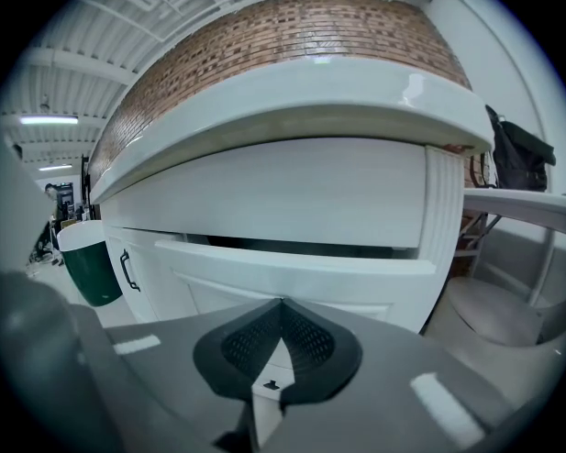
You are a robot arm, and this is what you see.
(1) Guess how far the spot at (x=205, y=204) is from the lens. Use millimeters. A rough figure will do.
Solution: 137mm or so.
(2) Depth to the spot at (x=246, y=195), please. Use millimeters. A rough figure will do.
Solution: The depth is 122mm.
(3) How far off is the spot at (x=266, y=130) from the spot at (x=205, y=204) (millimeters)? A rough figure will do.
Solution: I get 96mm.
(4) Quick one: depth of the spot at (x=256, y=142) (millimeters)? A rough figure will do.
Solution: 106mm or so.
